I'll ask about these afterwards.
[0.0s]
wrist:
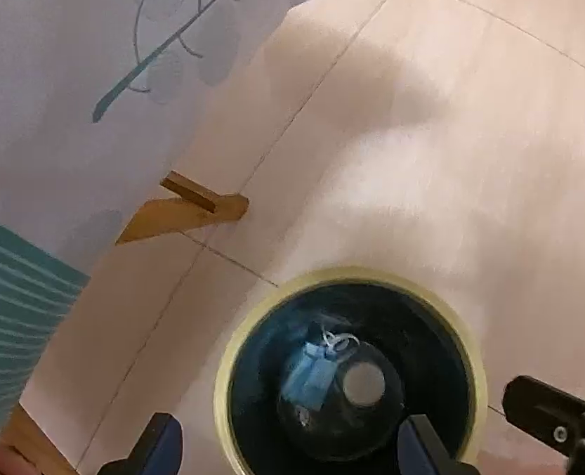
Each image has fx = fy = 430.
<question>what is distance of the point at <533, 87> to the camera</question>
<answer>33.2 inches</answer>
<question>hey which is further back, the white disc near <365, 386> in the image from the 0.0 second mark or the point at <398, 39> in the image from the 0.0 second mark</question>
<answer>the point at <398, 39> in the image from the 0.0 second mark</answer>
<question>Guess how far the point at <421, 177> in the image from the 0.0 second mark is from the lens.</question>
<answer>30.5 inches</answer>
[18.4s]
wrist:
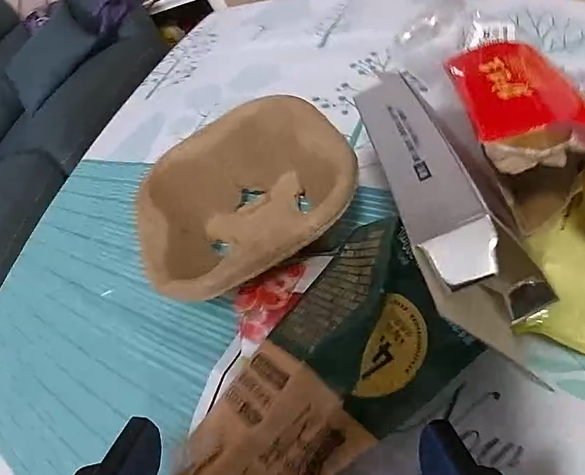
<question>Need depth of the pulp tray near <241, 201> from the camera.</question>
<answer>9.7 inches</answer>
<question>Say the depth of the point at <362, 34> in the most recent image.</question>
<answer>12.8 inches</answer>
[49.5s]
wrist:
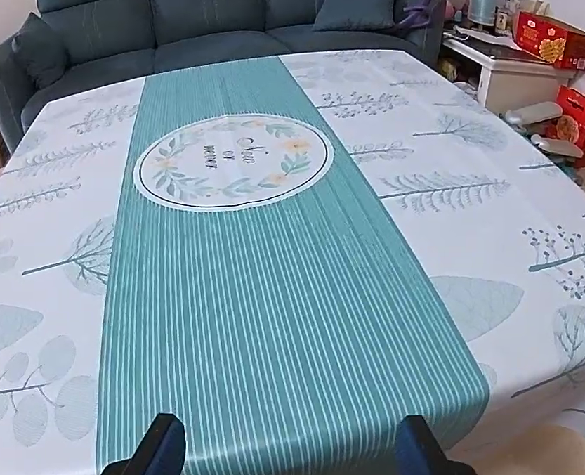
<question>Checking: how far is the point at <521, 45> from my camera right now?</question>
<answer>80.2 inches</answer>
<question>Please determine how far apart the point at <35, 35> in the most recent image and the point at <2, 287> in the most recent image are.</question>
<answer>77.6 inches</answer>
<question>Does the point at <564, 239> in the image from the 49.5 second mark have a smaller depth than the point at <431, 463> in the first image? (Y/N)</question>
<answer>N</answer>
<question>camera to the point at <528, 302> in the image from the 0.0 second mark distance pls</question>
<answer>26.7 inches</answer>
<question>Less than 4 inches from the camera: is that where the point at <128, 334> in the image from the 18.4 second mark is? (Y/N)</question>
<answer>N</answer>
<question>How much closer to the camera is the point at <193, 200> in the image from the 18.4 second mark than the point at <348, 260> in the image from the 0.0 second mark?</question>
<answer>19.5 inches</answer>
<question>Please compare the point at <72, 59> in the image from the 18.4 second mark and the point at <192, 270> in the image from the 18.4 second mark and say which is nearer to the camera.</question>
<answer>the point at <192, 270> in the image from the 18.4 second mark</answer>
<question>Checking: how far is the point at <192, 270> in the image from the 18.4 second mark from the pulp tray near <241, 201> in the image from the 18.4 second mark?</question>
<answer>2.2 inches</answer>
